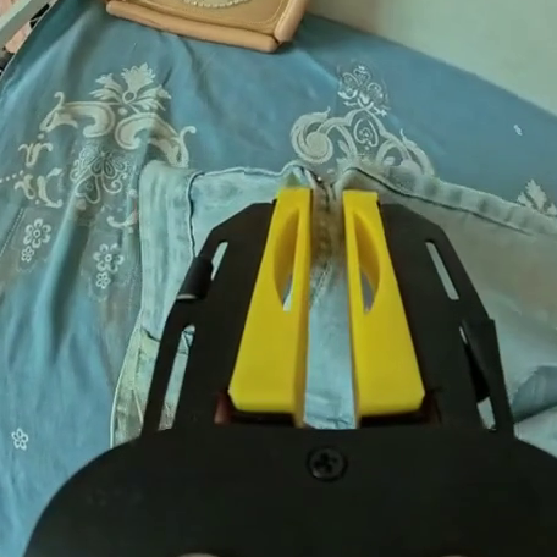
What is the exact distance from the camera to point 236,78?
1.475ft

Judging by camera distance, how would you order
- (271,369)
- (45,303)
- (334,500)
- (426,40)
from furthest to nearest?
(426,40), (45,303), (271,369), (334,500)

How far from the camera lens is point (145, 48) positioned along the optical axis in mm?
434

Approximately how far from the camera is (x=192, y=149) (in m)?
0.41

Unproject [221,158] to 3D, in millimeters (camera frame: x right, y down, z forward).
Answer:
(-75, -149, 414)

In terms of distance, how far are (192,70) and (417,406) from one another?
521 mm

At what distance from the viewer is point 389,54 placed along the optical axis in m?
0.53

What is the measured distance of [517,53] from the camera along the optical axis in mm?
491

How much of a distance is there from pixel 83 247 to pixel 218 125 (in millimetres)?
230

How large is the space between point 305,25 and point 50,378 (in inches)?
25.74

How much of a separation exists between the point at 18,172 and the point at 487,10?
32.12 inches

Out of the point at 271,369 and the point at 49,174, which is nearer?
the point at 271,369

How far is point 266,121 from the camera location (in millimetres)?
441

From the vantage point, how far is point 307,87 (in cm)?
46.8

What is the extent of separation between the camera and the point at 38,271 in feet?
1.10

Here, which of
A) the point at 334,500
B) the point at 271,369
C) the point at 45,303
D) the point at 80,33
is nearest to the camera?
the point at 334,500

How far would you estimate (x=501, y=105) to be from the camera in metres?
0.55

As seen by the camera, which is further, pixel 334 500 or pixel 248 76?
pixel 248 76

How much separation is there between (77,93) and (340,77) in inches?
16.08

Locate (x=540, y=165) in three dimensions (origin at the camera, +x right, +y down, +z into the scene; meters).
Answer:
(0.520, -0.203, 0.526)

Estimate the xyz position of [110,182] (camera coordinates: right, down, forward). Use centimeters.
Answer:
(-20.5, -10.5, 37.9)

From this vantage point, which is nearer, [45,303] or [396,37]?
[45,303]
